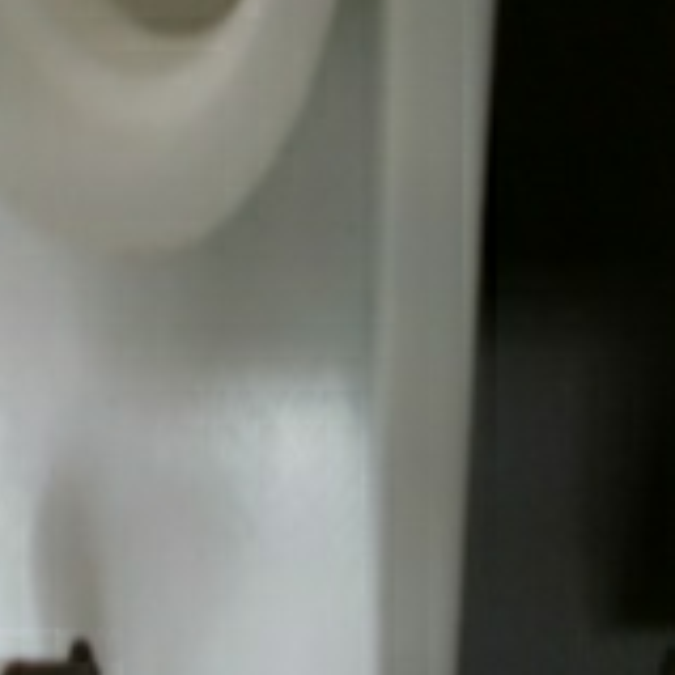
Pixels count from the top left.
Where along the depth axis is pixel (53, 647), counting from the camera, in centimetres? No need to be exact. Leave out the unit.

10

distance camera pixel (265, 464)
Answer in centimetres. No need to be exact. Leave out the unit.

9

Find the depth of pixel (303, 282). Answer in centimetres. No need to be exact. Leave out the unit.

8

